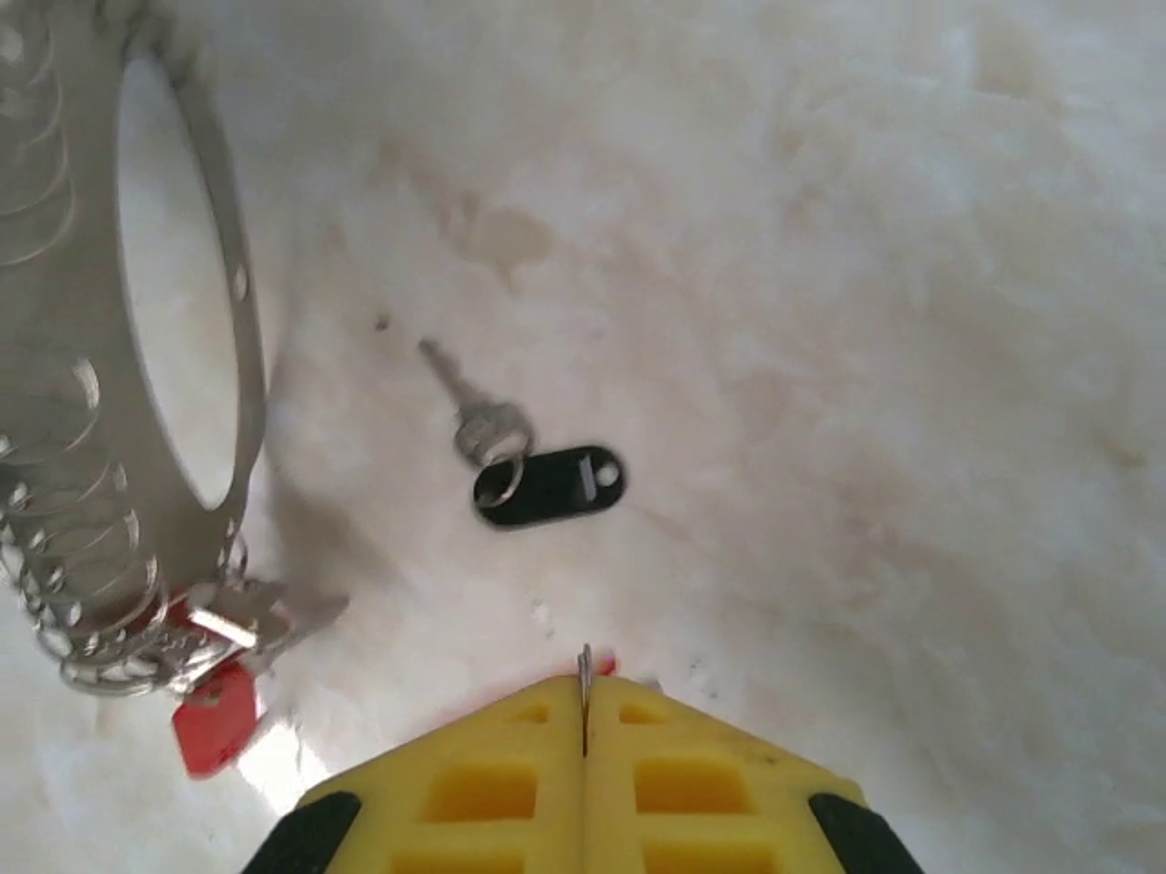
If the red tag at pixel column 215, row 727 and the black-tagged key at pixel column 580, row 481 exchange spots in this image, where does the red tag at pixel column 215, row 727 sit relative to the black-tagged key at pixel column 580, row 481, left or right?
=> right
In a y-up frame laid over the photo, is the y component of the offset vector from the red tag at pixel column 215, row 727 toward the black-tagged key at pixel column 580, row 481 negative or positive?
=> positive
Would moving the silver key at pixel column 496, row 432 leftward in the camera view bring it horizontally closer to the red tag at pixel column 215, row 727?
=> yes
